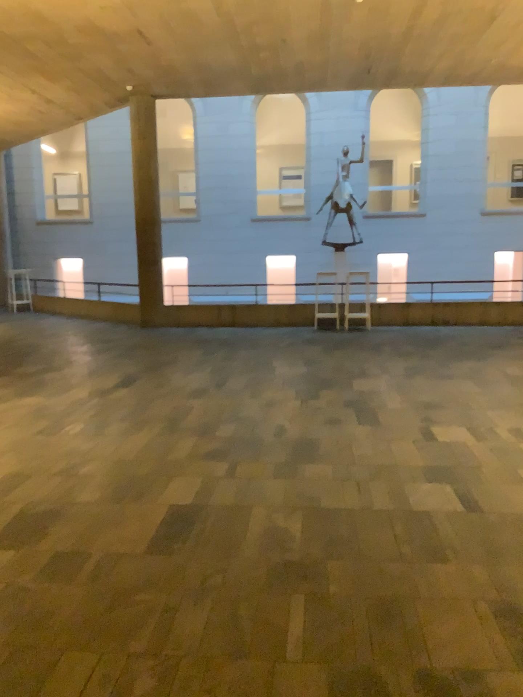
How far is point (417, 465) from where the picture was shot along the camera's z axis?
4215 mm

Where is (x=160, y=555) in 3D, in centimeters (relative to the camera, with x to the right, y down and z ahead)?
(-51, 111, 301)

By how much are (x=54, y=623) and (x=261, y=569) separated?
38.1 inches

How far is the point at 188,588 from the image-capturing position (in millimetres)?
2723

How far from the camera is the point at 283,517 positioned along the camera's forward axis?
3.42m

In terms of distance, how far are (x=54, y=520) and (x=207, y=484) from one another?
3.22ft

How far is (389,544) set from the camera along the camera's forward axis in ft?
10.2

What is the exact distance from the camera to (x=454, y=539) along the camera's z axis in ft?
10.3

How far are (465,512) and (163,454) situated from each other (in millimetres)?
2212

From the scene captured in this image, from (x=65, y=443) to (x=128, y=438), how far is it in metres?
0.50

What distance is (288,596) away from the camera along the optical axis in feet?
8.69

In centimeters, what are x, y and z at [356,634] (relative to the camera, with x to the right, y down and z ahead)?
(39, 120, 238)

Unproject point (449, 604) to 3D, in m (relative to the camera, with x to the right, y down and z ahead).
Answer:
(0.83, 1.16, 2.58)

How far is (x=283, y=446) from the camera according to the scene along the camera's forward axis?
465 cm

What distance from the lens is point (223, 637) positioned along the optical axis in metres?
2.37

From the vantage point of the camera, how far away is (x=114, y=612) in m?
2.54
